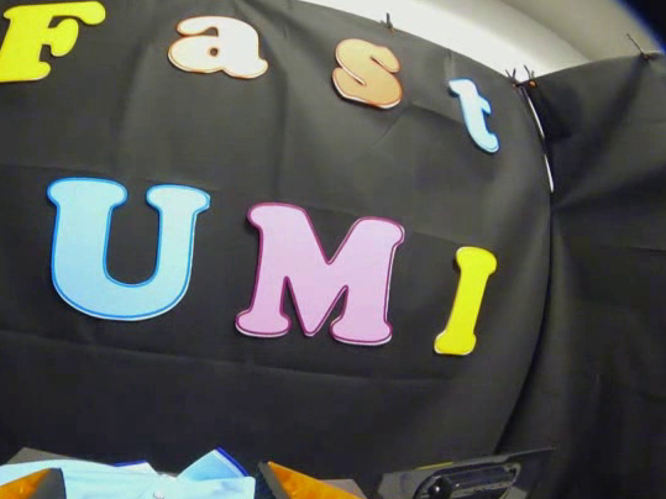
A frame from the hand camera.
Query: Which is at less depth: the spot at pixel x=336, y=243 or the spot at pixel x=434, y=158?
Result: the spot at pixel x=336, y=243
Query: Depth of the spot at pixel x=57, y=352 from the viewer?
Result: 0.666 m
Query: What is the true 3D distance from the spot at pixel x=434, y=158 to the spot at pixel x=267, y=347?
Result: 0.744 m
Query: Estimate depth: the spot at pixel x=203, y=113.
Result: 0.865 m
